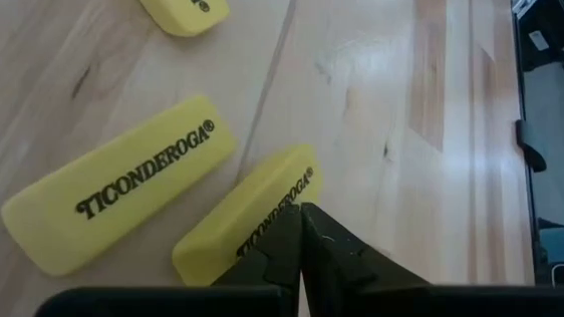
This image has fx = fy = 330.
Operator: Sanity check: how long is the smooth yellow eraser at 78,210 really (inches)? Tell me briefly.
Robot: Around 2in, longest side.
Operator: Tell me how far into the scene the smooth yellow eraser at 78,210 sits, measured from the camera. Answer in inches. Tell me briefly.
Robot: Maybe 3in.
